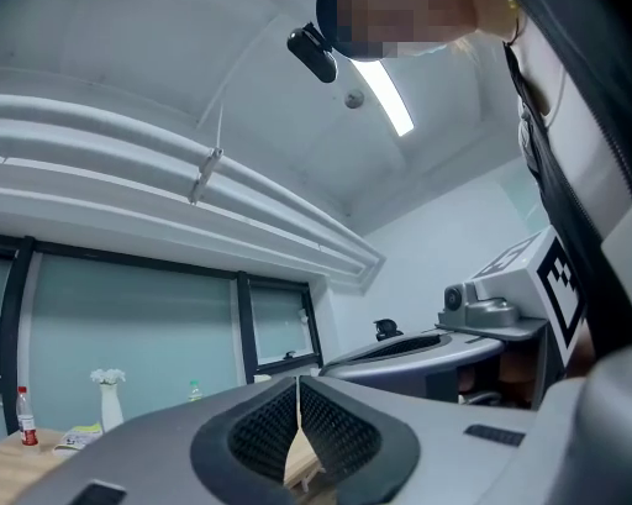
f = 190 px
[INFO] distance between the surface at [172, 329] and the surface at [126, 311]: 0.3 m.
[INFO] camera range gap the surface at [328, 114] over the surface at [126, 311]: 1.2 m.
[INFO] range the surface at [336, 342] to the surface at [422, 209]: 2.1 m.
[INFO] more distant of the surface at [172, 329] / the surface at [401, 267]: The surface at [401, 267].
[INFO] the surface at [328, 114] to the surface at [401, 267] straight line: 2.2 m.
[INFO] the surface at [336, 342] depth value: 1.9 m.
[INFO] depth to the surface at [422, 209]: 2.5 m.
